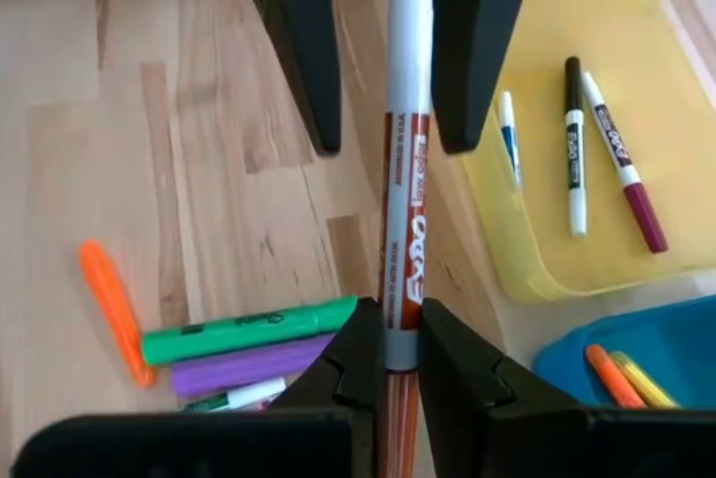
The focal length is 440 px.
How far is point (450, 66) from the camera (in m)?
0.097
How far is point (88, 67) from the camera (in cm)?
29.5
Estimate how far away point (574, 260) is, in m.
0.274
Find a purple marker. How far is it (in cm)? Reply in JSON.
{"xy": [234, 369], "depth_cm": 23.1}
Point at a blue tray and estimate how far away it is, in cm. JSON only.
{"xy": [704, 342], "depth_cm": 26.3}
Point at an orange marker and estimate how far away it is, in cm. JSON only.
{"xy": [97, 264], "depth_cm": 24.7}
